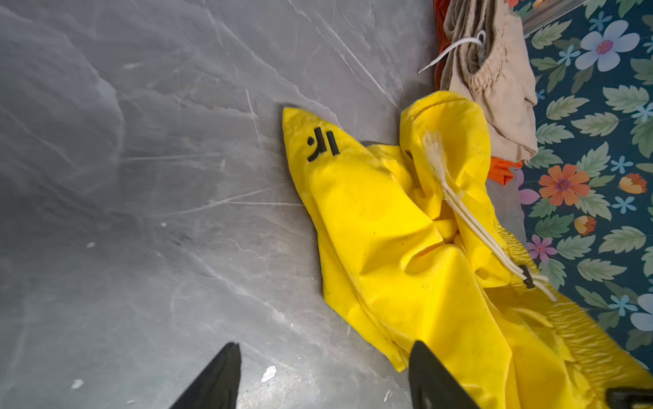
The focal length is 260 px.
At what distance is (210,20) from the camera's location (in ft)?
0.739

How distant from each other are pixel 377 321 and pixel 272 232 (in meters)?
0.116

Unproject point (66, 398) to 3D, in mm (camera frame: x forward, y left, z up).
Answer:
(145, 146, -102)

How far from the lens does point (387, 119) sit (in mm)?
348

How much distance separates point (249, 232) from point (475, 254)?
0.234 metres

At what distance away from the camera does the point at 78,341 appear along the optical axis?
0.151 m

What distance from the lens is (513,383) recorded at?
0.764ft

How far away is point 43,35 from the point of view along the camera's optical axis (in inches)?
6.37

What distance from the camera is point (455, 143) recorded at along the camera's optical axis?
29.9 cm

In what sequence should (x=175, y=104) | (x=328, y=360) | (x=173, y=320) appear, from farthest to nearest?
(x=328, y=360)
(x=175, y=104)
(x=173, y=320)

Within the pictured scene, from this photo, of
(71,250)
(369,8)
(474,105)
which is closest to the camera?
(71,250)

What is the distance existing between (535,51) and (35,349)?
92.3cm

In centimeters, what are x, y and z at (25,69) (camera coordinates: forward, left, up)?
(15.5, 17.8, 7.5)

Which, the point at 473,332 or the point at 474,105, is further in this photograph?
the point at 474,105

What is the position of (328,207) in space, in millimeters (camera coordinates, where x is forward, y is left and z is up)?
(219, -1, -3)

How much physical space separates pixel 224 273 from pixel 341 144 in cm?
14.3

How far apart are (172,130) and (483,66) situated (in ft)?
1.290

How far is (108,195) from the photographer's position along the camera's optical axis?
0.169m

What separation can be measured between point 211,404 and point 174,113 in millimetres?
193

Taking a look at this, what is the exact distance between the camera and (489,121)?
0.421 m

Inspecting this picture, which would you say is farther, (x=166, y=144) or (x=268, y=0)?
(x=268, y=0)

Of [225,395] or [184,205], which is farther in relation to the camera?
[184,205]

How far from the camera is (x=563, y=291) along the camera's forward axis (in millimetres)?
589
